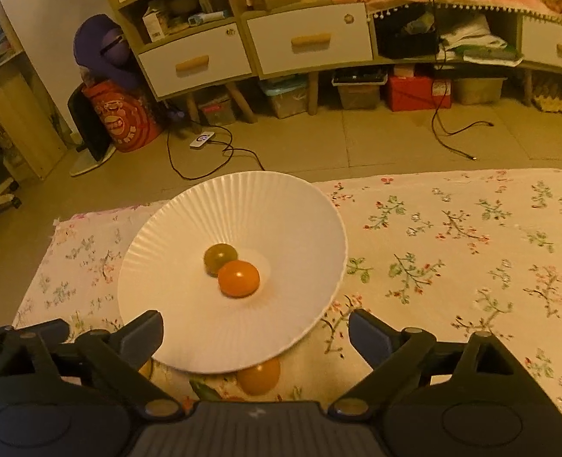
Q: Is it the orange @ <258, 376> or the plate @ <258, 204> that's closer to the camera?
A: The orange sits closer.
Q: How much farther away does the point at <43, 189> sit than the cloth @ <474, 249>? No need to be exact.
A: 105 cm farther.
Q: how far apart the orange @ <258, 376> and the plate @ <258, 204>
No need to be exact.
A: Approximately 17 cm.
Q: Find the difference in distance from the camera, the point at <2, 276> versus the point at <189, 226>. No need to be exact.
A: 62 cm farther.
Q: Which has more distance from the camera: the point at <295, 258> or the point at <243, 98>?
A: It's the point at <243, 98>.
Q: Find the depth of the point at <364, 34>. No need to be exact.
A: It's about 82 cm away.
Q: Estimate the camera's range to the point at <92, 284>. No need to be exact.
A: Close to 32 cm.
